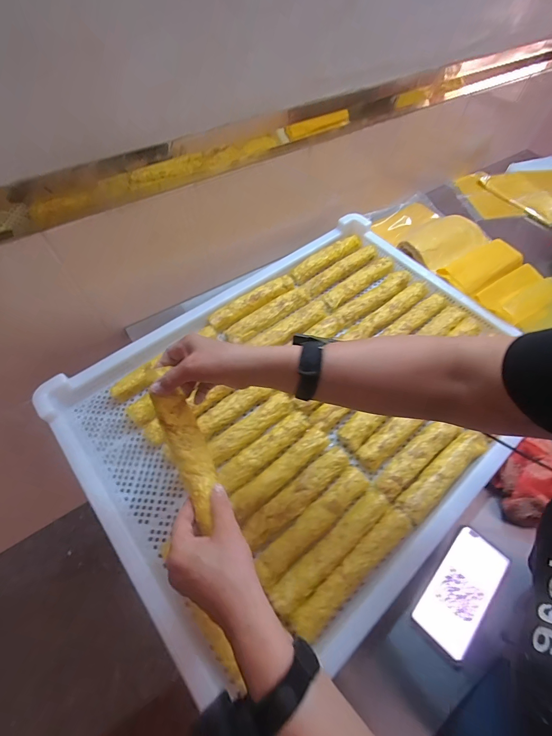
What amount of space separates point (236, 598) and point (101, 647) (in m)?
1.114

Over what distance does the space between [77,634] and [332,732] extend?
117.3cm

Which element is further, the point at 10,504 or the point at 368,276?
the point at 10,504

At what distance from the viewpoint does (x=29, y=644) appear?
3.353ft

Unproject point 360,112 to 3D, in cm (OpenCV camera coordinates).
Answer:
(17.0, -51.2, 65.4)

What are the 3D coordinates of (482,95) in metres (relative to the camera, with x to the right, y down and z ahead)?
(0.551, -0.726, 0.872)

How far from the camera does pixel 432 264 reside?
2.577 feet

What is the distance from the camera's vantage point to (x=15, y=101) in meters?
0.583

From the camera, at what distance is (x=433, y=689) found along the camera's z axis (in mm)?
642

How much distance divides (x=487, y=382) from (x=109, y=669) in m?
1.335

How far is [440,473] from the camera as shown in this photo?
1.722 ft

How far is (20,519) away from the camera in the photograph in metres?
1.116

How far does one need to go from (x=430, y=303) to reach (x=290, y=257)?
0.333 meters

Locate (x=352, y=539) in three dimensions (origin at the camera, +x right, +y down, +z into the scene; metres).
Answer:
(0.111, 0.248, 0.472)

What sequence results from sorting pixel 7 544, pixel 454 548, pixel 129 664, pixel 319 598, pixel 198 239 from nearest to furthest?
pixel 319 598 < pixel 454 548 < pixel 198 239 < pixel 129 664 < pixel 7 544

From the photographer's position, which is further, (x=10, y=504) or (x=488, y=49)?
(x=10, y=504)

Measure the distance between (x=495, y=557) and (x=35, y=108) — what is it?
106.8 cm

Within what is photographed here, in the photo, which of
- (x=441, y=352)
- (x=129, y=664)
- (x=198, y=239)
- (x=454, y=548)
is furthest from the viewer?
(x=129, y=664)

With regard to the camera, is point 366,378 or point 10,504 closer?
point 366,378

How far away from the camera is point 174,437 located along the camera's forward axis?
15.23 inches

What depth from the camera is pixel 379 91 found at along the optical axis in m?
0.643

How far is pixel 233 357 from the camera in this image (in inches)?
13.87

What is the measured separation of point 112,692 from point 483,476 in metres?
1.214
